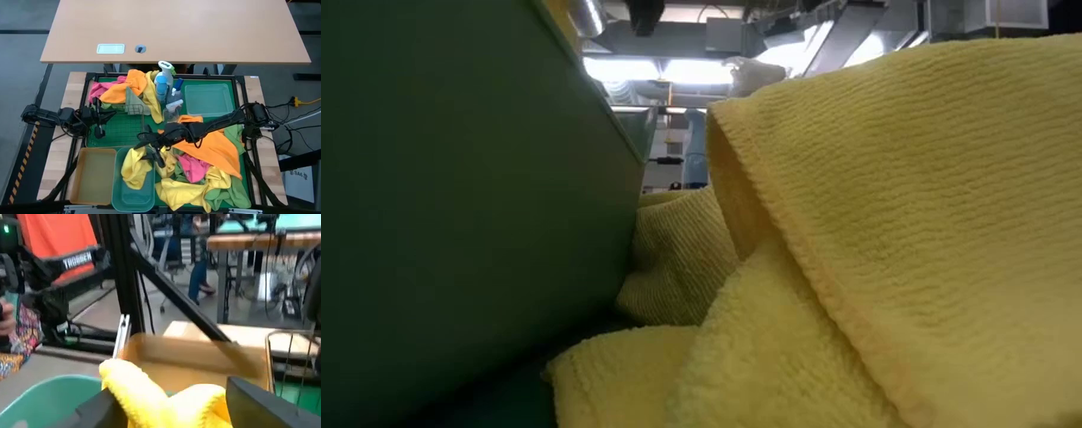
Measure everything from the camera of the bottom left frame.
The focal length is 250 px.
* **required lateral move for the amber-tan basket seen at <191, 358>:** right
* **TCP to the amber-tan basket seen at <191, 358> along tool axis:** 331 millimeters
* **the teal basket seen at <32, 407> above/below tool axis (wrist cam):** down by 121 millimeters
